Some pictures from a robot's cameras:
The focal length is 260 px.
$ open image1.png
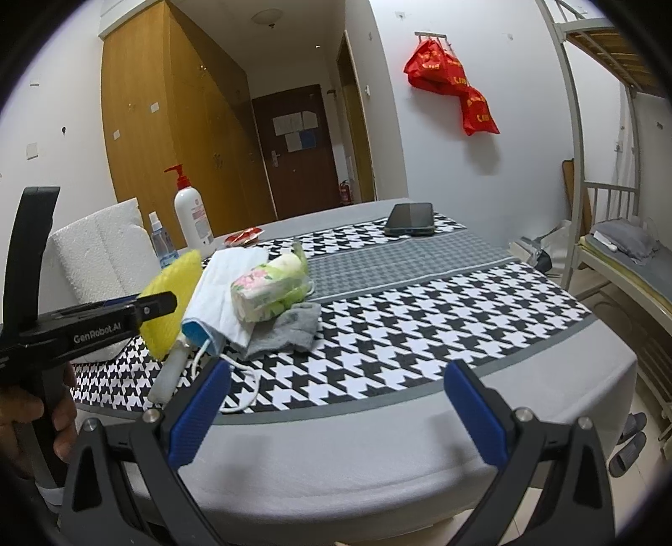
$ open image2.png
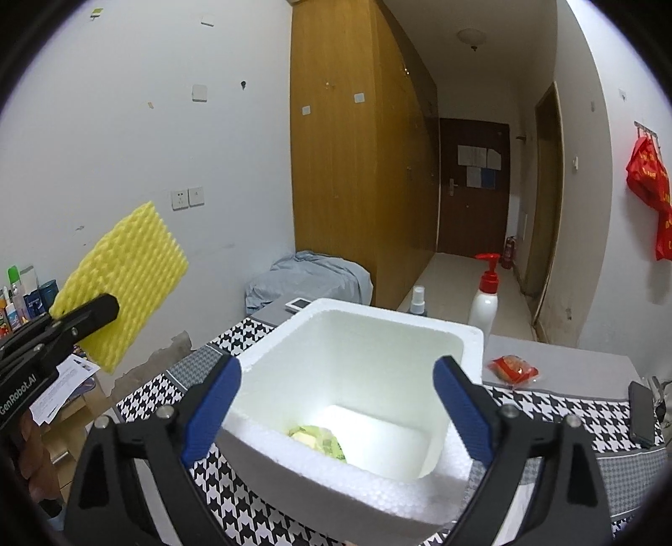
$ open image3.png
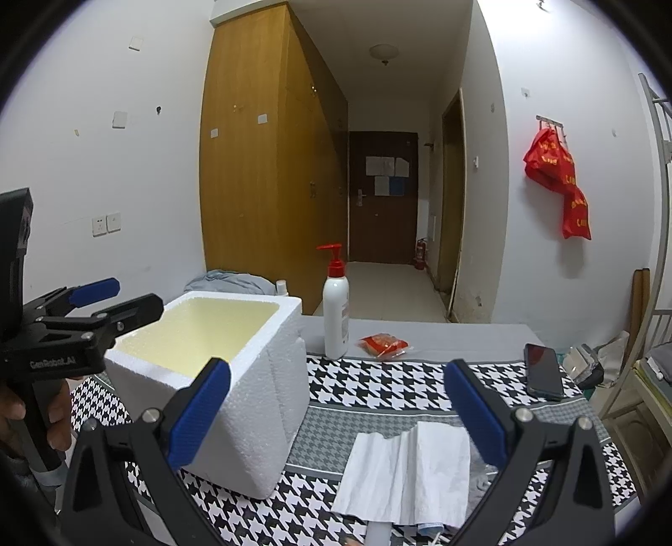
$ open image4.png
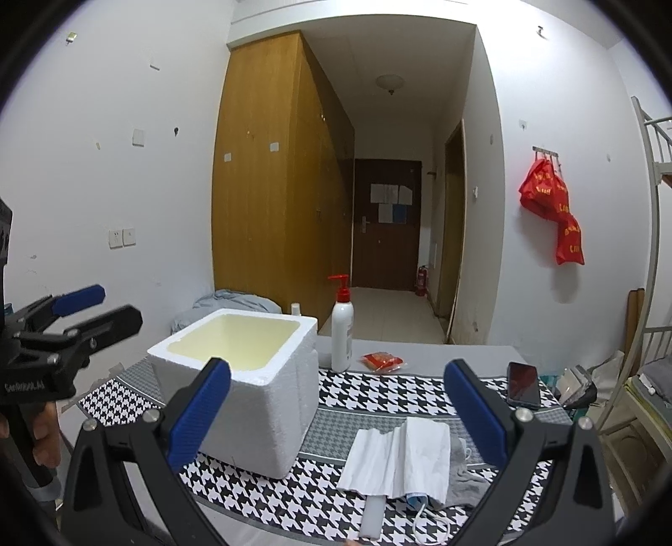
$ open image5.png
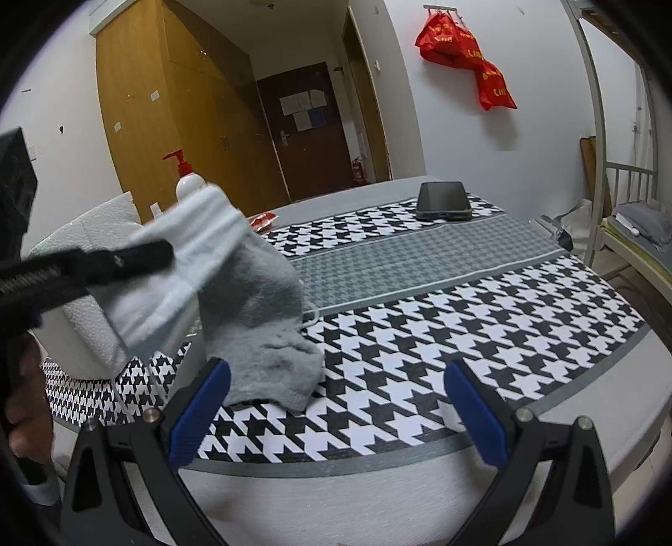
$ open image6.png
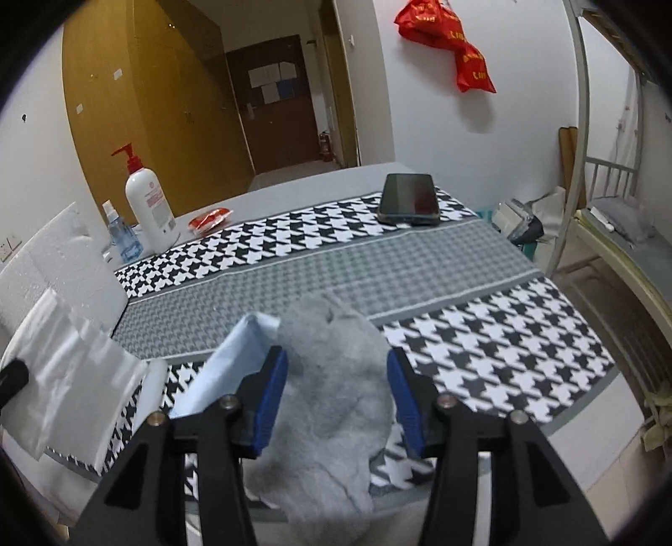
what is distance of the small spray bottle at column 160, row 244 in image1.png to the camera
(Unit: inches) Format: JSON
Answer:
{"value_in": 18.2}
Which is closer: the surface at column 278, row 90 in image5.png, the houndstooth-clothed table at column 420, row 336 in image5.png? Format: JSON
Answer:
{"value": "houndstooth-clothed table at column 420, row 336 in image5.png"}
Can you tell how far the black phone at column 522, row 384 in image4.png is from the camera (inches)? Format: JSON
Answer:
{"value_in": 16.0}
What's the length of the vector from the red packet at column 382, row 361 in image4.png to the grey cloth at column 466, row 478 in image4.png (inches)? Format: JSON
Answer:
{"value_in": 12.3}
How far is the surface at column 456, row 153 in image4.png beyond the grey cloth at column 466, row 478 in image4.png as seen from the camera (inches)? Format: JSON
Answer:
{"value_in": 81.1}
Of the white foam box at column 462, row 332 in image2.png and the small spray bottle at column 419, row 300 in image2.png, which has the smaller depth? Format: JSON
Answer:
{"value": "white foam box"}
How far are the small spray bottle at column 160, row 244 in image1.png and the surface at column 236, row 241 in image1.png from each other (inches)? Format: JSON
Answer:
{"value_in": 7.8}
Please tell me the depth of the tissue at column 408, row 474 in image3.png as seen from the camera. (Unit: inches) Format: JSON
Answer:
{"value_in": 8.1}
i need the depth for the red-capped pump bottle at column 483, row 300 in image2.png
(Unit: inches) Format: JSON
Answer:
{"value_in": 12.2}
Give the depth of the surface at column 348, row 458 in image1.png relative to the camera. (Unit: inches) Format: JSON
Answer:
{"value_in": 4.4}
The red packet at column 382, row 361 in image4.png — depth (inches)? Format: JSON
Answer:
{"value_in": 20.4}
